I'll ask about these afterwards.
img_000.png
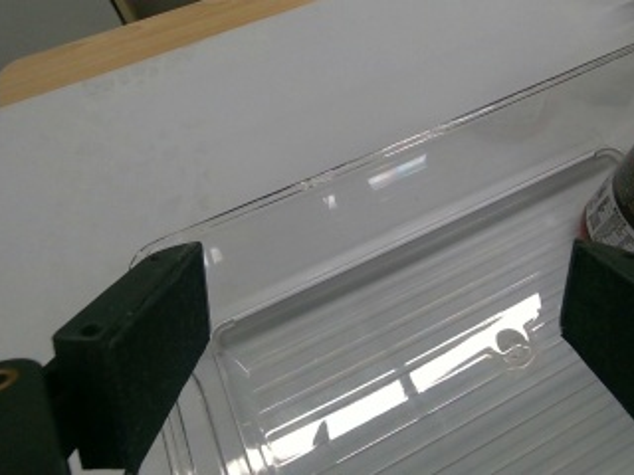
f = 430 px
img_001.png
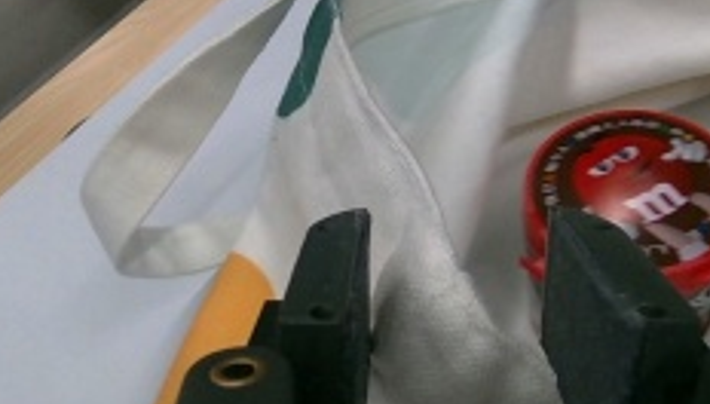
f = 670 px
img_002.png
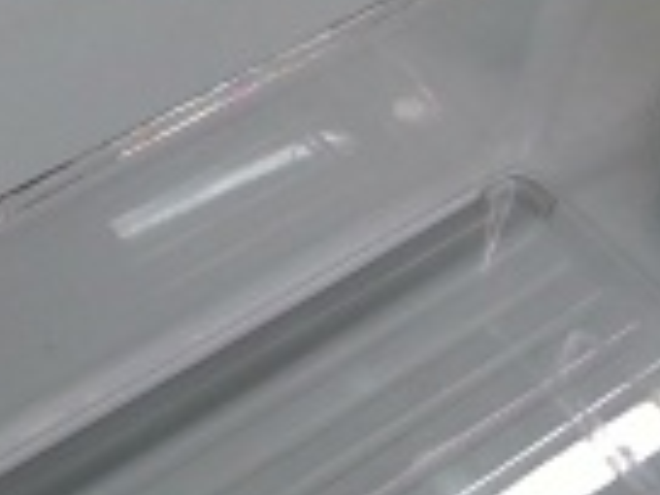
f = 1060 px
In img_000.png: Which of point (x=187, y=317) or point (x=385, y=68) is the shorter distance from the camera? Point (x=187, y=317) is the nearer one.
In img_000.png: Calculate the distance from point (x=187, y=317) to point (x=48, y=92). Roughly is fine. I get 0.35 m.
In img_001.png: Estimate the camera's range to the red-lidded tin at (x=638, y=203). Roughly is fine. Depth: 0.19 m.
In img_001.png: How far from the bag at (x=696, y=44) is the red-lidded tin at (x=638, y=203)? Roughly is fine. Looks like 0.10 m.
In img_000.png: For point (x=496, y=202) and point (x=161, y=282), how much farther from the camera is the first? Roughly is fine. My estimate is 0.15 m.
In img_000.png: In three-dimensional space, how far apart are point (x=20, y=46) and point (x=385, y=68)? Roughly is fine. Straight line: 1.34 m.
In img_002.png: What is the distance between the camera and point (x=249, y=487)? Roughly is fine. Estimated at 0.22 m.
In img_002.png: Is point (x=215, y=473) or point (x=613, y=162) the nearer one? It's point (x=215, y=473).
